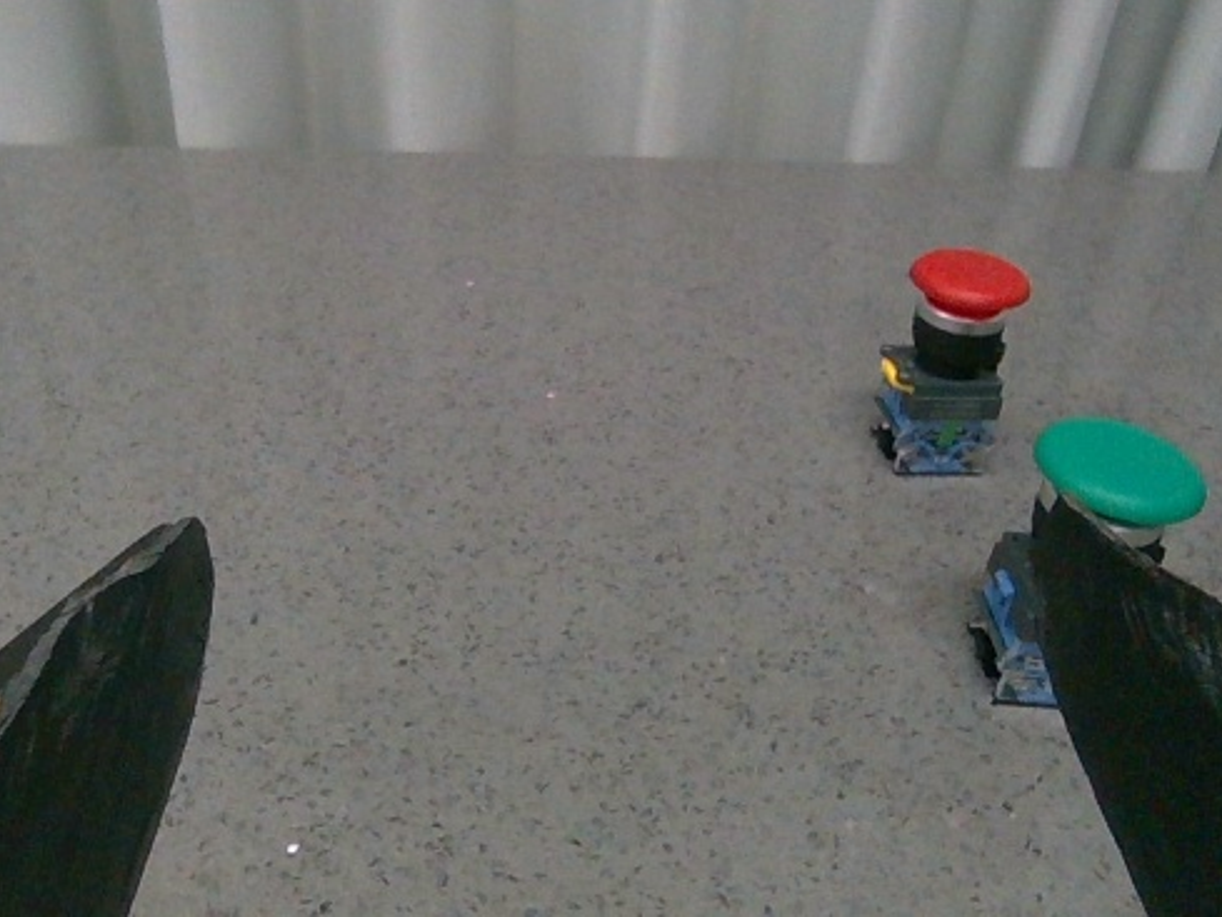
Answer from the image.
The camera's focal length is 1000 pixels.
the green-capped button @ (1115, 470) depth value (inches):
9.5
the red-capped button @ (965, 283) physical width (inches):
1.5
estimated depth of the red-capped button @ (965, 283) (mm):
330
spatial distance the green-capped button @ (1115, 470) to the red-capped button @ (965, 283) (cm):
10.1
